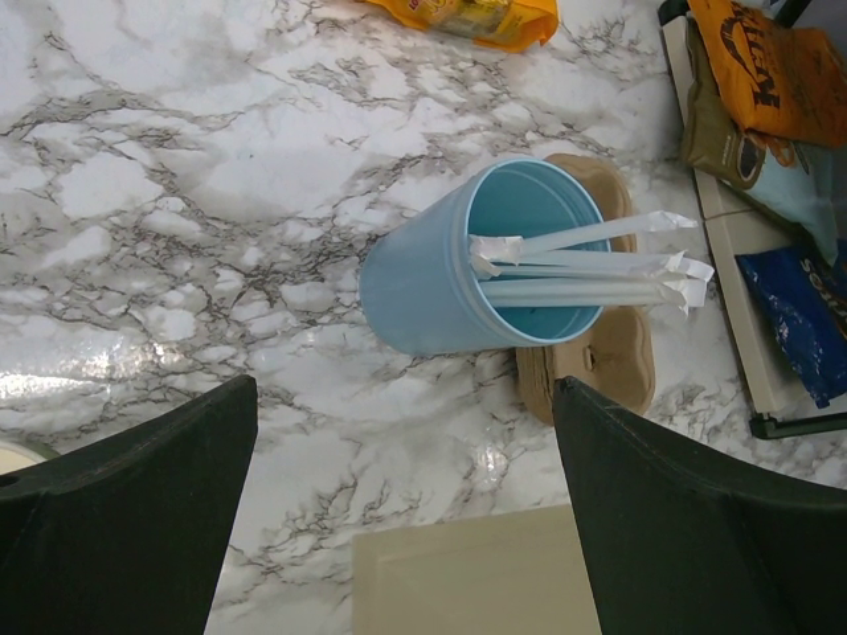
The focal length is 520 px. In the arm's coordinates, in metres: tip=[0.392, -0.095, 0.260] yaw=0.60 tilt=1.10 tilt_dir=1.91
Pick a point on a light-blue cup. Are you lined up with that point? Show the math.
Light-blue cup: pixel (425, 304)
Going straight down, the gripper lands at: (260, 402)
Offset right in the image ≈ 0.079 m
Offset up in the image ≈ 0.057 m
Image right, in the arm's axes = (cos(yaw), sin(yaw)) = (cos(0.60), sin(0.60)) = (0.825, 0.565)
Image up, in the arm's axes = (-sin(yaw), cos(yaw)) = (-0.565, 0.825)
Move = offset right × image right + offset up × image up = 0.079 × (0.825, 0.565) + 0.057 × (-0.565, 0.825) = (0.033, 0.092) m
Goal = tip + move = (0.392, -0.095) + (0.033, 0.092) = (0.425, -0.003) m
Length of the move = √(0.033² + 0.092²) = 0.098 m
Lined up (within 0.02 m)? 0.098 ≥ 0.02, so no
